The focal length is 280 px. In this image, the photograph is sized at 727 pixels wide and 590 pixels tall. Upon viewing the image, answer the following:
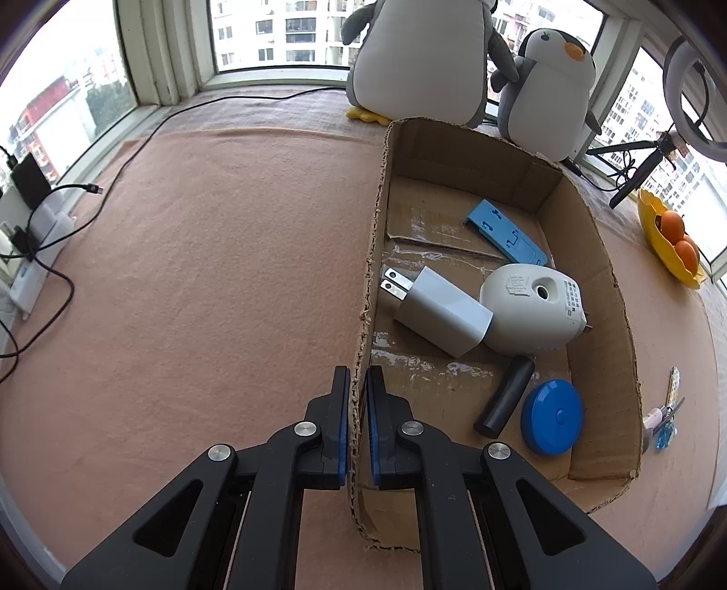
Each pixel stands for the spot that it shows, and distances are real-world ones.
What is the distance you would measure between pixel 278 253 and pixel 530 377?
18.4 centimetres

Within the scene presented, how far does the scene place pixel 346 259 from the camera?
0.19 m

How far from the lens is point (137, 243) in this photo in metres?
0.18

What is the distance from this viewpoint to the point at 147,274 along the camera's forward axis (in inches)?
6.74

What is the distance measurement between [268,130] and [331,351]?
0.27 metres

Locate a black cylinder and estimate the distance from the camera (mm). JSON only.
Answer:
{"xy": [505, 394], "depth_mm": 134}

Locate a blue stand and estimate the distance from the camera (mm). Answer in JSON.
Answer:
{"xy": [505, 234], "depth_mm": 197}

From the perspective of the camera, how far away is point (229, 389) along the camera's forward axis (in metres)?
0.14

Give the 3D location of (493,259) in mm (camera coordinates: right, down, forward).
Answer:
(102, -32, 194)

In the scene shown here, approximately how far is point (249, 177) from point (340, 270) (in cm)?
13.4

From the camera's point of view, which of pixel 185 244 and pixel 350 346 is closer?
pixel 350 346

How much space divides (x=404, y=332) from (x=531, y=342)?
7.6 cm

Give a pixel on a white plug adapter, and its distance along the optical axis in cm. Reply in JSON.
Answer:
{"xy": [529, 307], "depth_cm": 13.0}

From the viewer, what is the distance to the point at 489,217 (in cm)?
20.1

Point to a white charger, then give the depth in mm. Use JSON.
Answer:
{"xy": [438, 311], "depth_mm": 135}

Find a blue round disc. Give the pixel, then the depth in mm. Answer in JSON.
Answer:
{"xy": [551, 416], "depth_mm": 128}

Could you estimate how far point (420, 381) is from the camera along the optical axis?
149mm

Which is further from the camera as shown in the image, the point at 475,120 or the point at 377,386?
the point at 475,120

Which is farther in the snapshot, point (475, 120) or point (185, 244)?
point (475, 120)

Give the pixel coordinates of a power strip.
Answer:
(31, 272)

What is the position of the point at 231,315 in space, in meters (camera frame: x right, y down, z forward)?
(-0.080, 0.008, 0.164)

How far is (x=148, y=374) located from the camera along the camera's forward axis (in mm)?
140

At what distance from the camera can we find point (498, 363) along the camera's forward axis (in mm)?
157
